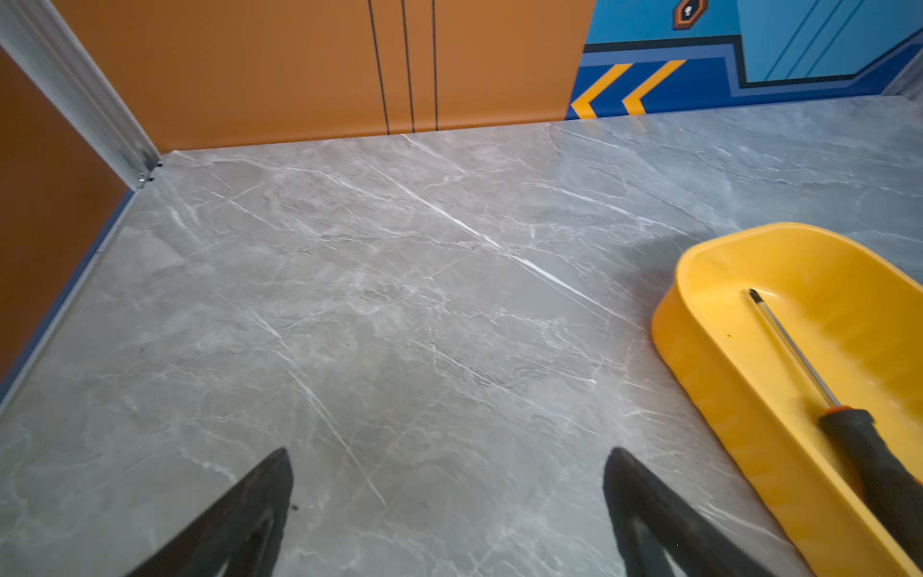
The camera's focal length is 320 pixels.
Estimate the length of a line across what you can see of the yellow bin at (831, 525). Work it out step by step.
True span: about 19.9 cm
Opposite edges: (787, 223), (787, 534)
Span in pixels = 534 - 223 = 311 px
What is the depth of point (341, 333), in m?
0.271
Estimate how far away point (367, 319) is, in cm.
28.0
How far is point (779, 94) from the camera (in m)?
0.534
